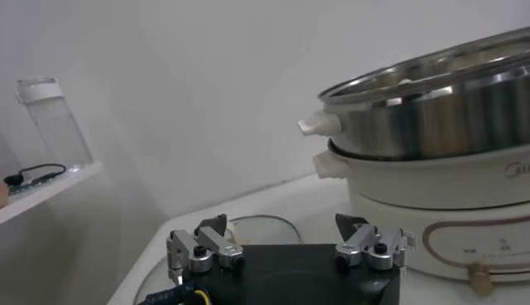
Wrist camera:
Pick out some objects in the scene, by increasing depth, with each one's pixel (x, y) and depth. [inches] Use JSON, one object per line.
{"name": "stainless steel steamer pot", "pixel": [474, 97], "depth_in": 8.5}
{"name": "white electric cooker", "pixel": [435, 147], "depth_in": 9.5}
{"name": "white shelf", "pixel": [18, 204], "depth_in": 16.2}
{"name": "clear plastic bottle", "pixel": [45, 103], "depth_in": 21.9}

